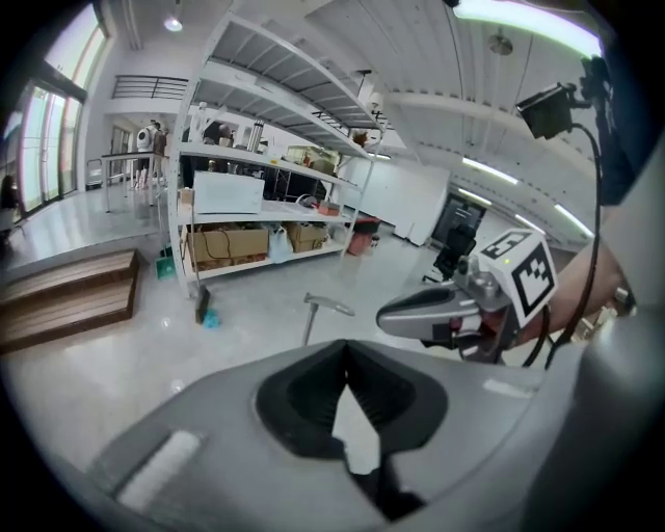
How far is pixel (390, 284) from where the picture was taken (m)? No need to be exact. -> Roughly 1.59 m from the viewpoint.
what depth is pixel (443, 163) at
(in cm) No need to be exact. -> I'd say 350 cm.
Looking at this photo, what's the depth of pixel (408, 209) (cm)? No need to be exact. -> It's 457 cm away.
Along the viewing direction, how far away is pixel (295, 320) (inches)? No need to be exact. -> It's 33 in away.
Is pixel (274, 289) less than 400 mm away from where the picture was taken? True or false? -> false
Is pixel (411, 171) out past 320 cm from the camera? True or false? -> true
